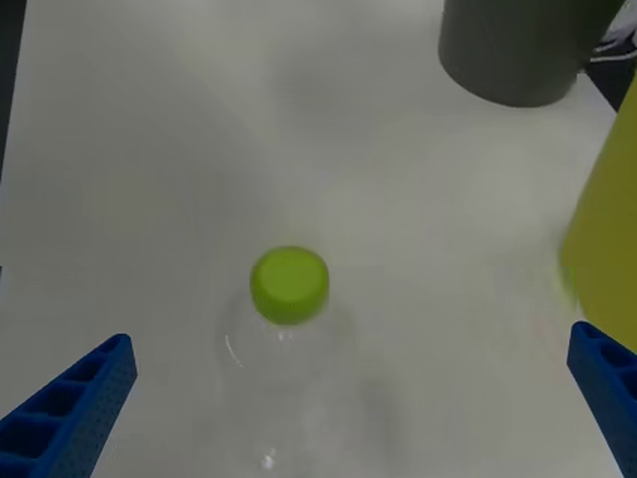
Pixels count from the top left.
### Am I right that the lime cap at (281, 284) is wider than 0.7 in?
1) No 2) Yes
2

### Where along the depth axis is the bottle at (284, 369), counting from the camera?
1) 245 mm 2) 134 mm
1

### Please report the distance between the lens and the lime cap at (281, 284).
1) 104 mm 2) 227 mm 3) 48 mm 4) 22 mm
2

